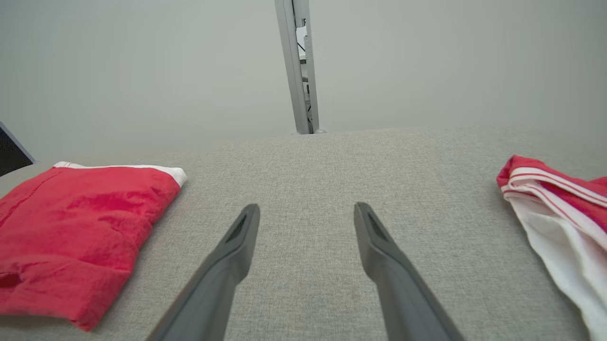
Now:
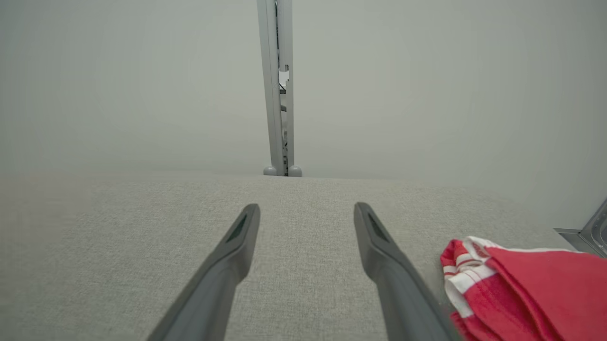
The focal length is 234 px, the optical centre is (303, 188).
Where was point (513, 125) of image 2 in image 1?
[558, 57]
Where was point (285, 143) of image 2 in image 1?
[309, 107]
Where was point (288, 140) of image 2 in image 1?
[311, 104]
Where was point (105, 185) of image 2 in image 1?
[147, 157]
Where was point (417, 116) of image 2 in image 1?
[449, 58]
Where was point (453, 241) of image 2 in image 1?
[507, 164]
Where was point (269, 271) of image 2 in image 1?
[317, 209]
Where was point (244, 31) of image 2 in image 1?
out of view
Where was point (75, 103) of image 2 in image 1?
[103, 90]
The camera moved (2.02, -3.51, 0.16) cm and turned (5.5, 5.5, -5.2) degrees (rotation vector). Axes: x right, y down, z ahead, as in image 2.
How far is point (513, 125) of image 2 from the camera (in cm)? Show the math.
Match in image 1: (558, 57)
Lens distortion: too large to triangulate
Depth by eye ≈ 54.4 cm
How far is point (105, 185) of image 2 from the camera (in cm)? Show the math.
Match in image 1: (147, 157)
Lens distortion: small
Without the rotation = (147, 157) rotated by (-5.5, -5.5, 5.2) degrees = (117, 162)
Parallax in y = 162 - 185 = -23 px
Pixels from centre = 162 - 188 = -26 px
Depth = (focal length · move down - pixels from centre · move ahead) / parallax = (234 · (-3.51) - (-26) · 0.16) / (-23) = (-821.34 - (-4.16)) / (-23) = -817.18 / (-23) = 35.5 cm
